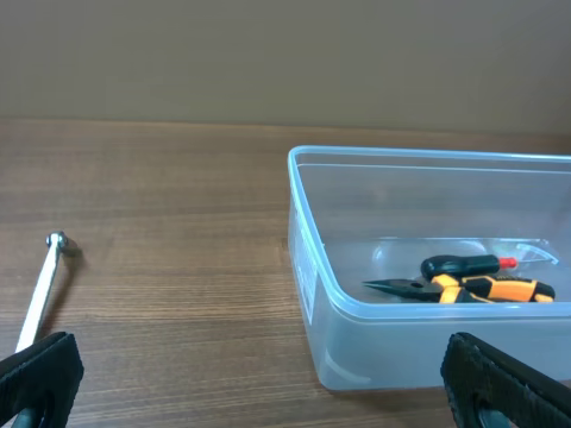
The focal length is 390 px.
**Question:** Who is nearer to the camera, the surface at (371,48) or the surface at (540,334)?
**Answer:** Should be the surface at (540,334).

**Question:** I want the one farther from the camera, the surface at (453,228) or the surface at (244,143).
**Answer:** The surface at (244,143), by depth.

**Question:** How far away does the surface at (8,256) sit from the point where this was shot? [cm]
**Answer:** I'd say 32 cm.

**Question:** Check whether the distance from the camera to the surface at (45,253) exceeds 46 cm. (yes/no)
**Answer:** no

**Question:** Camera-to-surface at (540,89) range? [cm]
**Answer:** 65 cm, roughly.

